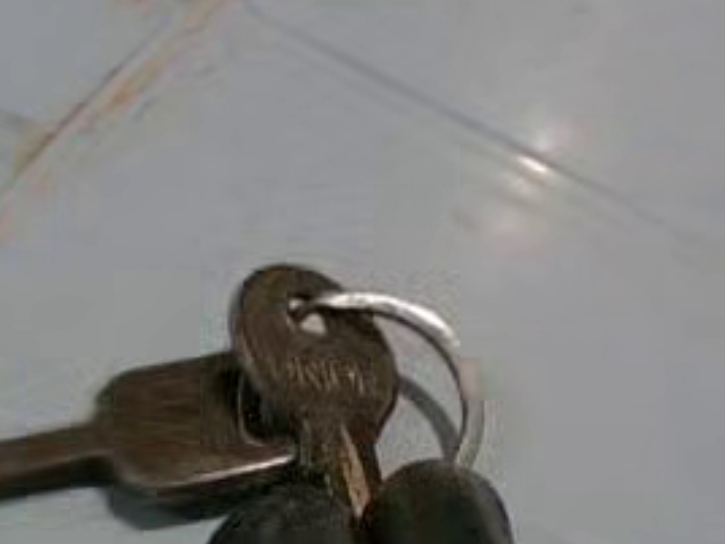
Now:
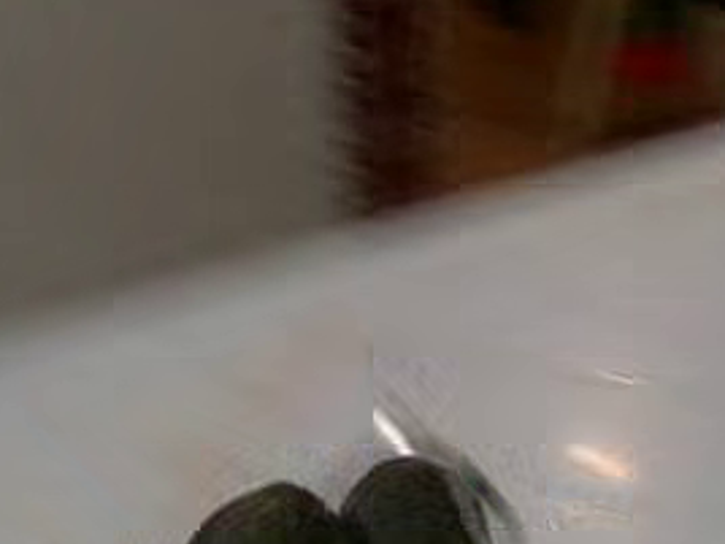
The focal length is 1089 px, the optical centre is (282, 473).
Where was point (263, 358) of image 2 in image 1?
out of view
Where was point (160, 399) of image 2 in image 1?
out of view
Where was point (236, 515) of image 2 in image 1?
on the gripper
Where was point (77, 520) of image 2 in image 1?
out of view
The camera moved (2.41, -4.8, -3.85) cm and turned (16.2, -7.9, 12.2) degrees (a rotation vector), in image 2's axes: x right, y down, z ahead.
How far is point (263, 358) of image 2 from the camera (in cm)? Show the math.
Same point in image 1: out of view, so can't triangulate
Depth ~ 28.5 cm
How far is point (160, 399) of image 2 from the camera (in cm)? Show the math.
Same point in image 1: out of view, so can't triangulate
Depth ~ 27.5 cm
